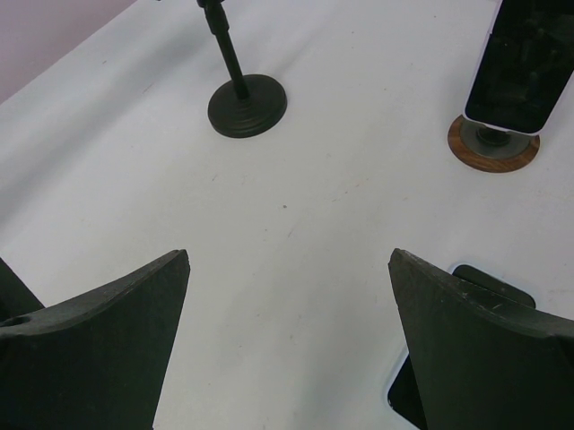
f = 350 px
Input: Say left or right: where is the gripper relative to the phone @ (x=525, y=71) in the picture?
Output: left
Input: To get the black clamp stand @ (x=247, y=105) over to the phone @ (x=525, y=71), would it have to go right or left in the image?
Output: right
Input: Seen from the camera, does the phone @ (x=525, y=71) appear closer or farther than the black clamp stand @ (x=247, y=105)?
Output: closer
